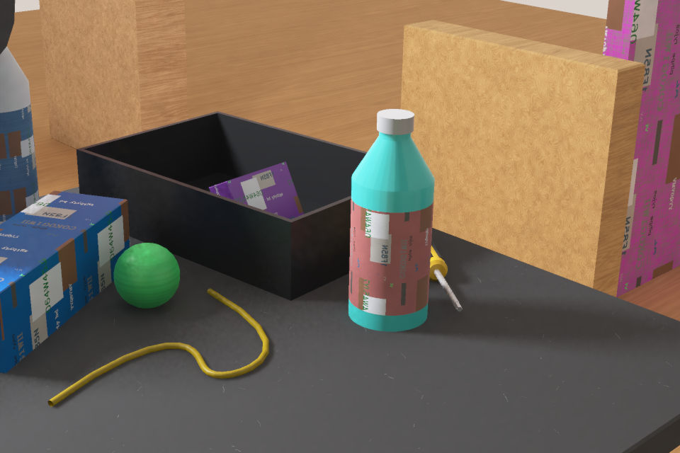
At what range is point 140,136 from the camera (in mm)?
1170

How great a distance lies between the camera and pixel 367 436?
76.3cm

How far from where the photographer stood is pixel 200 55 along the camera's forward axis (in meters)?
4.871

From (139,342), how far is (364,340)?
184mm

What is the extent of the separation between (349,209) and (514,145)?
1318 millimetres

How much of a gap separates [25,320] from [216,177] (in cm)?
44.0

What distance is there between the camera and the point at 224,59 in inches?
189.12

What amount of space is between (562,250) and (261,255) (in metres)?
1.366

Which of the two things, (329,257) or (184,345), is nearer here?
(184,345)

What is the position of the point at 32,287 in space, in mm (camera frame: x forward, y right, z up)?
(857, -243, -48)

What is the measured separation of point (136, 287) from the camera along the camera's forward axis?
2.996ft

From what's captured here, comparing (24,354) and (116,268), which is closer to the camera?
(24,354)

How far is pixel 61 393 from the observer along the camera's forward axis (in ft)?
2.619

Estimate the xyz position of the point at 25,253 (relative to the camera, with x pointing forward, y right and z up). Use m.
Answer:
(0.881, -0.256, -0.022)

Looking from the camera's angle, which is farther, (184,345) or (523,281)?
(523,281)

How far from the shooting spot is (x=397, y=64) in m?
4.780

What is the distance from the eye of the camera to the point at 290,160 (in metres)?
1.194
